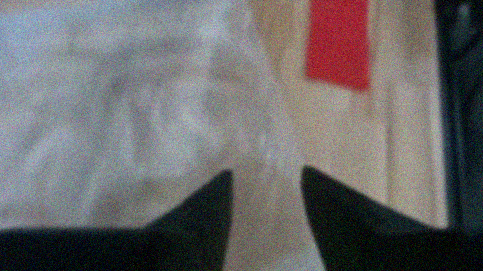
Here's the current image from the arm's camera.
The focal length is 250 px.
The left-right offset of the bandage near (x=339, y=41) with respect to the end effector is 62 mm to the right.
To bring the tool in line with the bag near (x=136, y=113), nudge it left.
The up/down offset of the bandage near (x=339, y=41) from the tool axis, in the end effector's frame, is 61 mm up.
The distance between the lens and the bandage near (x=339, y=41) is 183 mm.
